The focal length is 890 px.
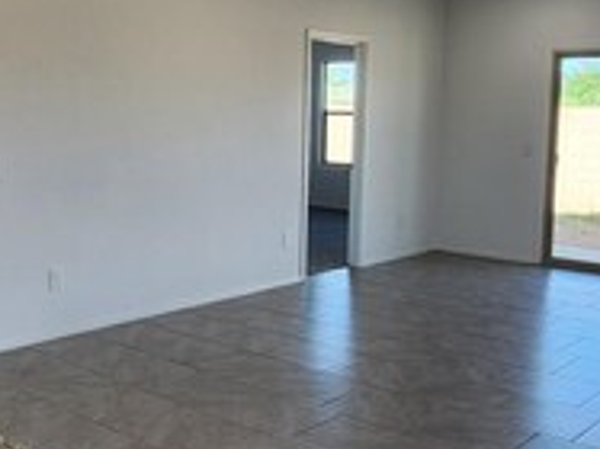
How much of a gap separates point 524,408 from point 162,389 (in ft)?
5.56

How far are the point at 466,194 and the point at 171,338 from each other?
158 inches

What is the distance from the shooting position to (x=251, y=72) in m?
6.17

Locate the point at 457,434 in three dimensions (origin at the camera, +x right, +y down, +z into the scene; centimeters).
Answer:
(64, 89, 390)

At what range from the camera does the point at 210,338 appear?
5.23 m

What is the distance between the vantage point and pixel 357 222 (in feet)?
24.9

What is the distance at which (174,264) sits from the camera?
19.0 feet

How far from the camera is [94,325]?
5272 mm

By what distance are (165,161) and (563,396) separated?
2.69 m

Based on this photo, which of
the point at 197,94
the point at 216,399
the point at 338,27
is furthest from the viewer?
the point at 338,27

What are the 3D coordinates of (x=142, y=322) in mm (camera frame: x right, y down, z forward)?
(-1008, 612, 5496)

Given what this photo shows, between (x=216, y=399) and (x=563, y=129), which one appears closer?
(x=216, y=399)

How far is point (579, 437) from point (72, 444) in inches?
83.4

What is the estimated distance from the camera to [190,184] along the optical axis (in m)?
5.82

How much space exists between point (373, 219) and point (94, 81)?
333 centimetres

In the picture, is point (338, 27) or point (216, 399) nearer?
point (216, 399)

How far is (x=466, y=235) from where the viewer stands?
332 inches

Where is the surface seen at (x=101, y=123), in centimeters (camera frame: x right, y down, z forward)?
(-120, -60, 513)

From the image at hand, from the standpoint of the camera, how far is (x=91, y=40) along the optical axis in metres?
4.99

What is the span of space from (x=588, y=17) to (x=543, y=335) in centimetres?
313

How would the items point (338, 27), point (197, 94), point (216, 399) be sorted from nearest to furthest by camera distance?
point (216, 399) < point (197, 94) < point (338, 27)

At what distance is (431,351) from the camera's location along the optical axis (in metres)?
5.16

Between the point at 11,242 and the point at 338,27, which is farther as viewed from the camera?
the point at 338,27
